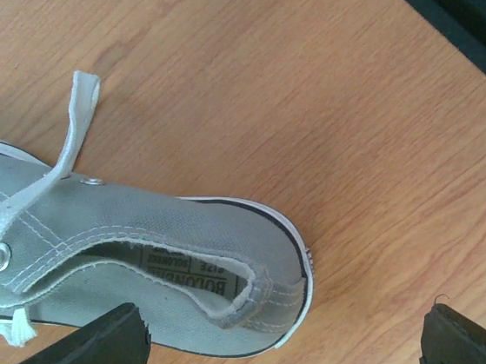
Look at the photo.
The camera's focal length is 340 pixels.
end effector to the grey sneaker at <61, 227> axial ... 0.9 in.
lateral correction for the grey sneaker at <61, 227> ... Left.
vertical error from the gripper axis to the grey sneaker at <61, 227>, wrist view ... Up: 0.6 in.
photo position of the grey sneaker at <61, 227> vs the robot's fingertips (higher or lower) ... Higher.
